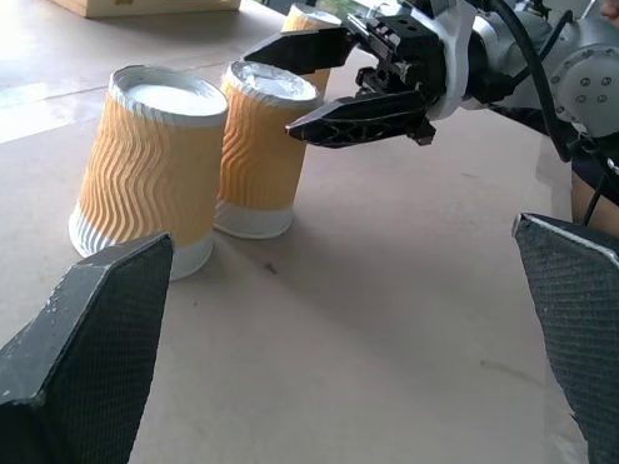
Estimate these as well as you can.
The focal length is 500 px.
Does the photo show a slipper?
No.
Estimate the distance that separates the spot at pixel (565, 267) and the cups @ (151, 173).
18 cm.
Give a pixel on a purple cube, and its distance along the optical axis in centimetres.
I don't see a purple cube.
